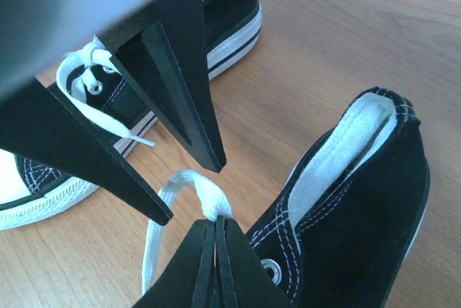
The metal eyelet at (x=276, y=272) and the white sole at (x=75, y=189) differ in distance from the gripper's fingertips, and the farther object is the white sole.
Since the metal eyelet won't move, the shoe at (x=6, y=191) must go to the right in the image to meet it.
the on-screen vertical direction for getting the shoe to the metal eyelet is down
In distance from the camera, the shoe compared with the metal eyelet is farther.
